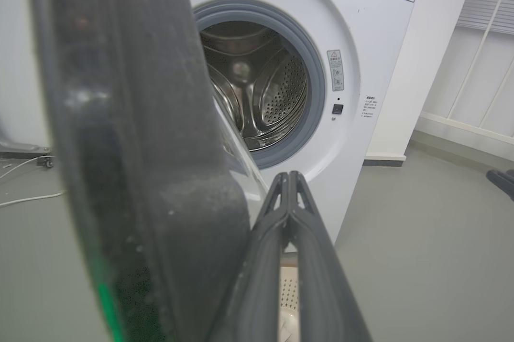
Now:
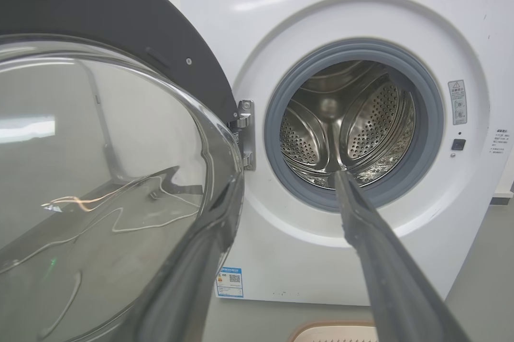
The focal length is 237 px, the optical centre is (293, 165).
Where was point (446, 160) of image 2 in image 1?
[328, 123]
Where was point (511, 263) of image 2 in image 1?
[395, 213]
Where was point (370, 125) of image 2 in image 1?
[282, 92]
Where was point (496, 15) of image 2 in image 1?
out of view
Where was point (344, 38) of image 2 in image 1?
out of view
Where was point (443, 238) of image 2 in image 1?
[329, 190]
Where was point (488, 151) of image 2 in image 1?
[360, 115]
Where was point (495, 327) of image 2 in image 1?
[375, 262]
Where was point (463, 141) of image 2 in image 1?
[341, 106]
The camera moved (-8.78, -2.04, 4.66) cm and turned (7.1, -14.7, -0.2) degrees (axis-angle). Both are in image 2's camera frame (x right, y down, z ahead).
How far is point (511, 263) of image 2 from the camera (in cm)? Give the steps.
In image 1: (395, 213)
Lens distortion: too large to triangulate
Depth by eye: about 80.9 cm
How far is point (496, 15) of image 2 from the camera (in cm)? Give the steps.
In image 1: out of view, so can't triangulate
Depth by eye: about 35.0 cm
